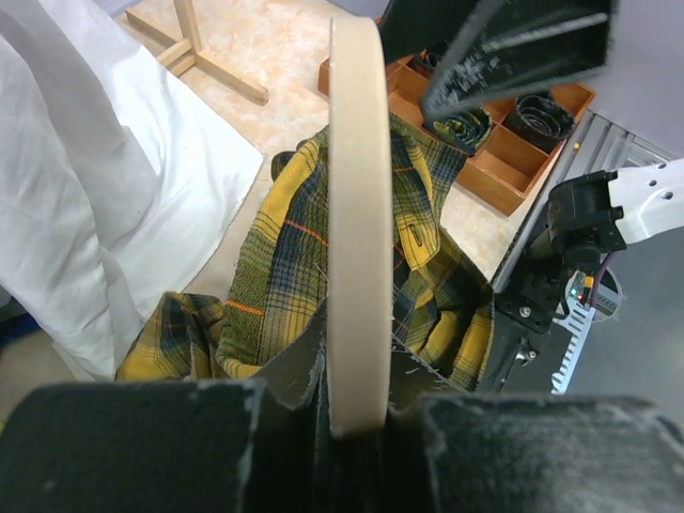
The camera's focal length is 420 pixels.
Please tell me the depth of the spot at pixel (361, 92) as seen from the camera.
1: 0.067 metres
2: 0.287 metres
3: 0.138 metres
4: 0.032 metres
1
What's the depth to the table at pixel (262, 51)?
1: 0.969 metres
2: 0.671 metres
2
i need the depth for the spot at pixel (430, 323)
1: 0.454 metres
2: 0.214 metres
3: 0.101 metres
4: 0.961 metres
1
